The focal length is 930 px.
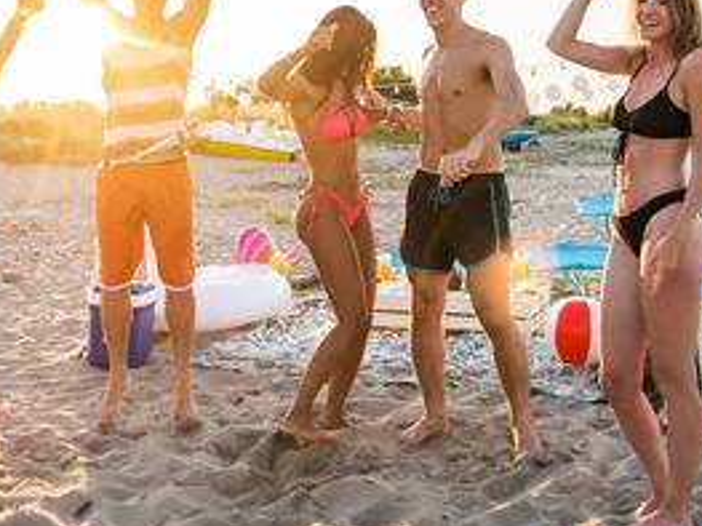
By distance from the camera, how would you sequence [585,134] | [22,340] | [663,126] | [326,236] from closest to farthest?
[663,126], [326,236], [22,340], [585,134]

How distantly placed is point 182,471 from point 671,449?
2.20 m

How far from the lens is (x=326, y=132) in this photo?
183 inches

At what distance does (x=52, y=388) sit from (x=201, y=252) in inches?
244

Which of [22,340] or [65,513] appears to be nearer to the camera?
[65,513]

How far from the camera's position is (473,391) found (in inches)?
237

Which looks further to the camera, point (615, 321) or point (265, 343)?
point (265, 343)

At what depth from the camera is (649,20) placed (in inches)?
145

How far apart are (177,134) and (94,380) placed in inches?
82.4

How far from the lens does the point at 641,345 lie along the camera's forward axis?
12.6 feet

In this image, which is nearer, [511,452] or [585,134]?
[511,452]

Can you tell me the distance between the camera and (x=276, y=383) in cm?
615

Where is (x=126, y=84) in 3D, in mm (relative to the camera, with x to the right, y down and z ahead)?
(-1189, -946, 4803)

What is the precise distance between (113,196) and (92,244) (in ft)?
26.2

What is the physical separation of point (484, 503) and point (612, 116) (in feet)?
5.83

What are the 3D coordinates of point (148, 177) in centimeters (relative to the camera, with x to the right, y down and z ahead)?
(-106, -45, 477)

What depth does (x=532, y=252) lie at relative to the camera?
24.1 feet

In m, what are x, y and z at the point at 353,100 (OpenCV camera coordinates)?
(0.01, -0.85, 4.79)

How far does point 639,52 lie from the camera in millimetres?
3922

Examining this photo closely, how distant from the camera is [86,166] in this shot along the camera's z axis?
951 inches

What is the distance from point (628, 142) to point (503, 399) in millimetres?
2387

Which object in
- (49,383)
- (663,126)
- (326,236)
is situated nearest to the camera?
(663,126)

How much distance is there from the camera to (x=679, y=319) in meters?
3.69
